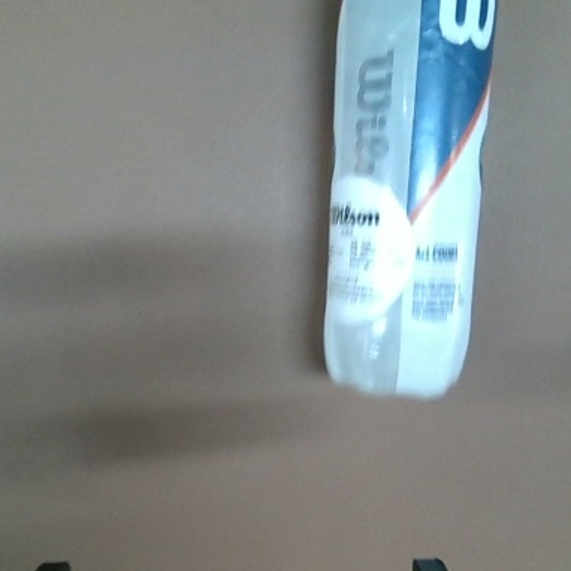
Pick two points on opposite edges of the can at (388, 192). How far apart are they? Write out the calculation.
Real span ≈ 6.8 cm
Edge pixels: (330, 189), (481, 199)
Apparent span = √((481 - 330)² + (199 - 189)²) = 151 px
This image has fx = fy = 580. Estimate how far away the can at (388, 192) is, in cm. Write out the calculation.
Distance from the camera = focal length · real span / apparent span = 580 · 6.8 / 151 = 26.1 cm
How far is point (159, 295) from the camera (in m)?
0.323
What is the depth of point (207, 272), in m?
0.322
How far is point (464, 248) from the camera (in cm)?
26.2
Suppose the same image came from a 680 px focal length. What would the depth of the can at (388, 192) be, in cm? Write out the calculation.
Distance from the camera = focal length · real span / apparent span = 680 · 6.8 / 151 = 30.6 cm
